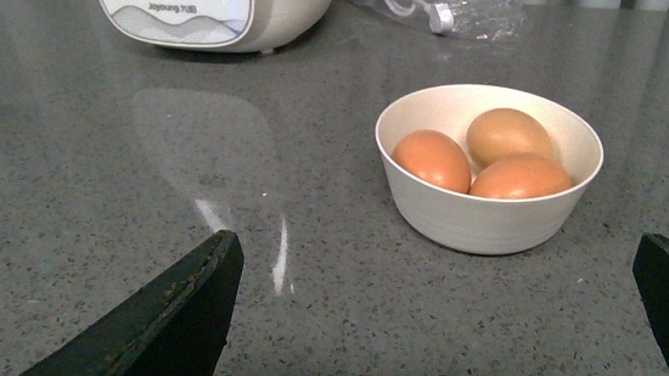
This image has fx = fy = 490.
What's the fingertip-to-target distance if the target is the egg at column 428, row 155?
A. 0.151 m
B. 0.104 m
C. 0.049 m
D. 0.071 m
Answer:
A.
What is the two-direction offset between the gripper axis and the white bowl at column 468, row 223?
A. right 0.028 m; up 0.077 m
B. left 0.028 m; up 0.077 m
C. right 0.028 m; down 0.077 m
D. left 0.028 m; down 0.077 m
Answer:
C.
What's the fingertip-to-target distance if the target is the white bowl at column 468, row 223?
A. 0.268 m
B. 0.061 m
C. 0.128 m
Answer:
C.
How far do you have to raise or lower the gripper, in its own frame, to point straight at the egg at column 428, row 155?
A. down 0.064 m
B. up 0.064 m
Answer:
A.
